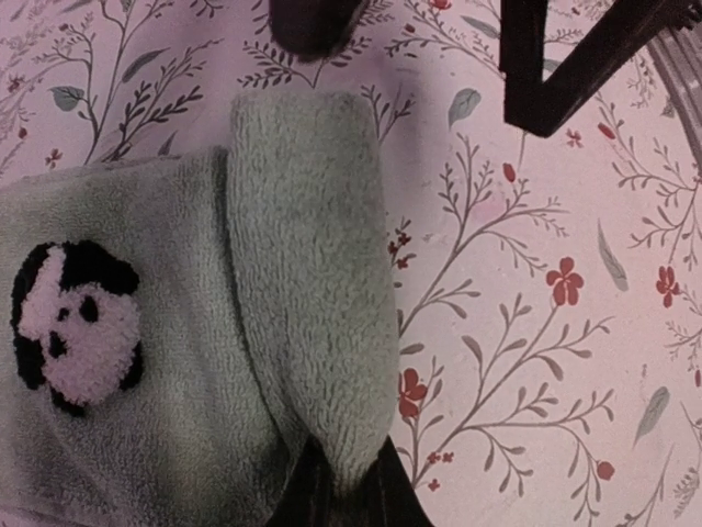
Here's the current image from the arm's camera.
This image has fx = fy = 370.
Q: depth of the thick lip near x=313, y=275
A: 8.3 cm
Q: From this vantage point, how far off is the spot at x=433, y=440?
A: 10.9 cm
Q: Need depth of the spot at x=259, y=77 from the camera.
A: 14.4 cm
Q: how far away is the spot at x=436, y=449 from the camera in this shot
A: 10.8 cm
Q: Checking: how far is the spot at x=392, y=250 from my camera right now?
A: 12.6 cm
